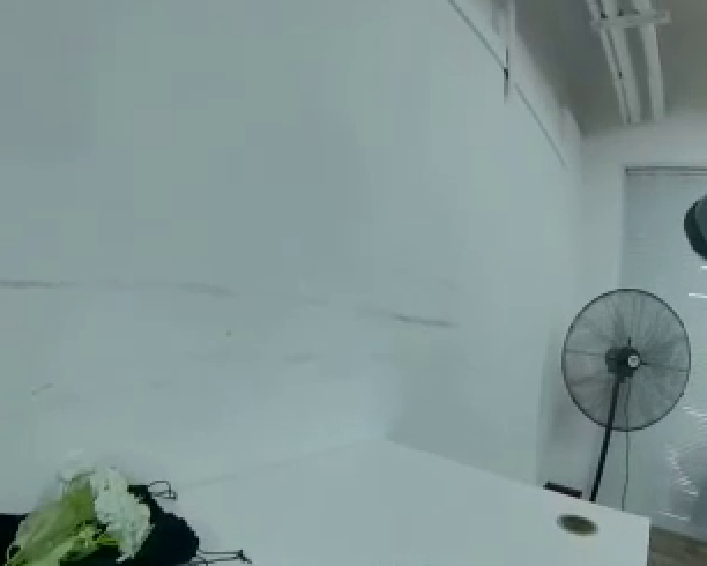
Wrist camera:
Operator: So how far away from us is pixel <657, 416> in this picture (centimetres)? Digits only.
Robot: 135.5
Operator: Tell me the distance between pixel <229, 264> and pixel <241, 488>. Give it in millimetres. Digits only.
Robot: 356
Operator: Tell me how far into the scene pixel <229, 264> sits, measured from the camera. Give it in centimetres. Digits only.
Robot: 56.1
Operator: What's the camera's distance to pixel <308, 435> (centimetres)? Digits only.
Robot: 63.4
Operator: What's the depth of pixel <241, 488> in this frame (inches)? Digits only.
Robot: 18.8
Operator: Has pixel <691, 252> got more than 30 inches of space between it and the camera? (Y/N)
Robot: Y.
